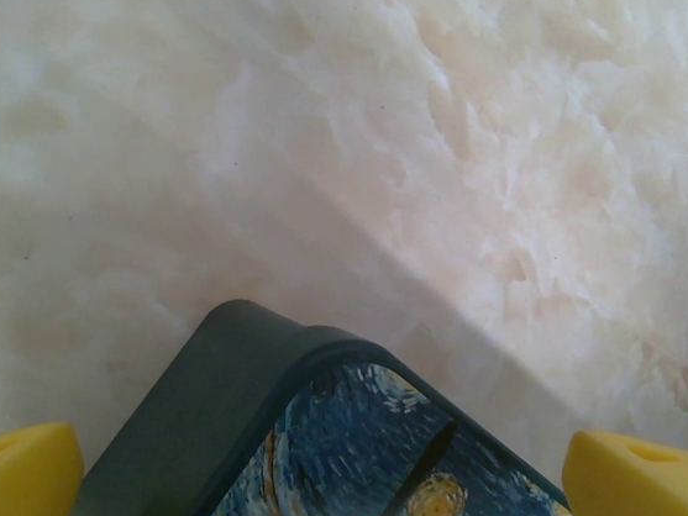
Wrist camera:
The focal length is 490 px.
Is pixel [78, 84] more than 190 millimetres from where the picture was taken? no
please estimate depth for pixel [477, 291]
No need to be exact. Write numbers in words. one hundred eighty-nine millimetres
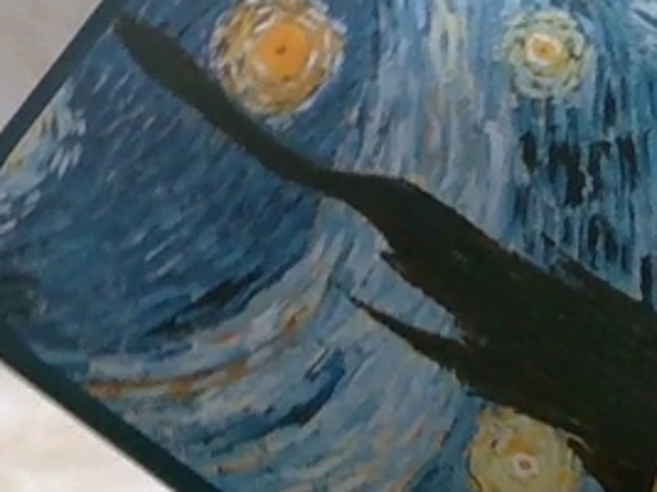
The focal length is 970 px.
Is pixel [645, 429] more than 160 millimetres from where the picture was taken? no
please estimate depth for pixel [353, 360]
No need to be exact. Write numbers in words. one hundred millimetres
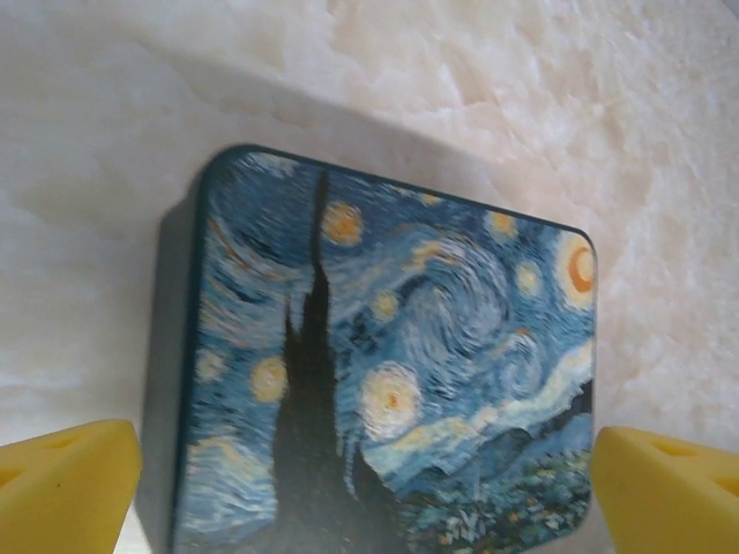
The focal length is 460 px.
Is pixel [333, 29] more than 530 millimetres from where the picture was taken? no
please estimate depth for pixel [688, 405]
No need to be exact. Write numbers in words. four hundred eighteen millimetres
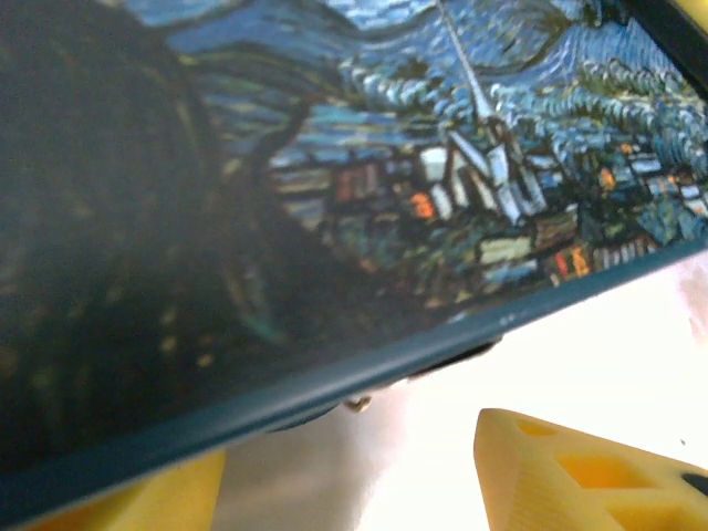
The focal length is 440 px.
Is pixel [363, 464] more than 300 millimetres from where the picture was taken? no
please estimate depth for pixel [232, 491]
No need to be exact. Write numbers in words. ninety-six millimetres
